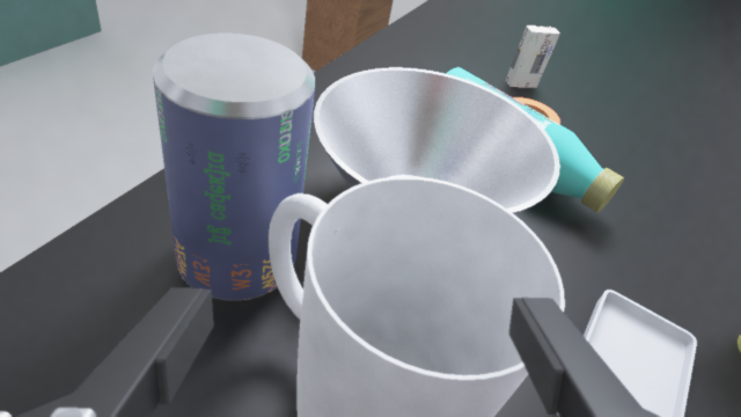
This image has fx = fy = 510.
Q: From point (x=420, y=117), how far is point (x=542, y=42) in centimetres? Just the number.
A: 20
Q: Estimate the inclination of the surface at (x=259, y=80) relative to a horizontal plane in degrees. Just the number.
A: 0
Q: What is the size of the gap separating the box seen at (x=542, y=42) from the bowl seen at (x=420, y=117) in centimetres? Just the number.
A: 16
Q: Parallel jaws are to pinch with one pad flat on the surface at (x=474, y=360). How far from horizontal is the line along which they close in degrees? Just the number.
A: 3
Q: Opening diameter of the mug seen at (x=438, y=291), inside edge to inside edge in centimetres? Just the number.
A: 8
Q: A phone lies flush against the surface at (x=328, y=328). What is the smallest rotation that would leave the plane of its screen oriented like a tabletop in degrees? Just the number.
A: 90
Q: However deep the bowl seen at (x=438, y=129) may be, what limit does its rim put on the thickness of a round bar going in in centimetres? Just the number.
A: 14
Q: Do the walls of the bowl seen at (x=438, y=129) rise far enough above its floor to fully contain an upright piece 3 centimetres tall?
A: yep
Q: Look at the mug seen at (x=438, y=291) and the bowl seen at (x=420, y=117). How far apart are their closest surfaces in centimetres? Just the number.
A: 3
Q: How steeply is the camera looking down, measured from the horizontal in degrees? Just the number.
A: 42
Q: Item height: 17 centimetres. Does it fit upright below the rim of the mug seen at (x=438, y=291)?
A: nope
